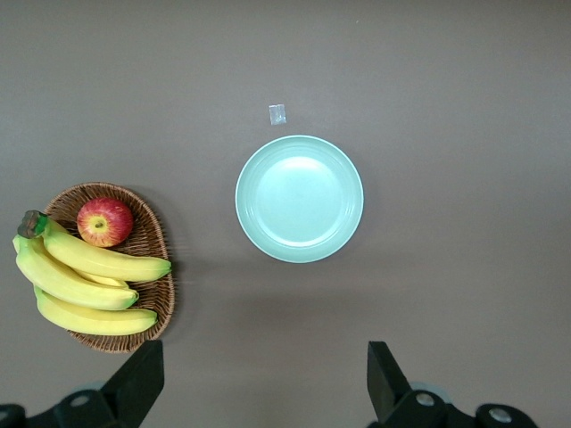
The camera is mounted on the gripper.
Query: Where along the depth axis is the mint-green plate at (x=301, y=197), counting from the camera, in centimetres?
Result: around 55.3cm
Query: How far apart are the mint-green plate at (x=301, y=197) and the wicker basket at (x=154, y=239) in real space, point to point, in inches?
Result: around 9.4in
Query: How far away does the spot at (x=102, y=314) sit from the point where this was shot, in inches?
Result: around 20.2in
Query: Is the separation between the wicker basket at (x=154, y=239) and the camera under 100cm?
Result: yes
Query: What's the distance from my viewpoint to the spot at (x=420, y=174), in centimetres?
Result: around 54.8cm
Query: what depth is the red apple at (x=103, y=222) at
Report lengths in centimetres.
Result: around 48.8cm
